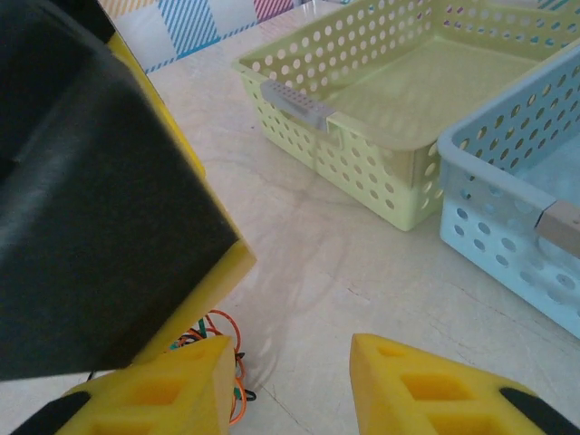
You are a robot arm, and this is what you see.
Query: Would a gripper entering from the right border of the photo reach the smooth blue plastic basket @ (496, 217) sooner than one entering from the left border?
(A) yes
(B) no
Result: (A)
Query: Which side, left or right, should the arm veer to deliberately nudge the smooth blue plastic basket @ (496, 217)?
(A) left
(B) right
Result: (B)
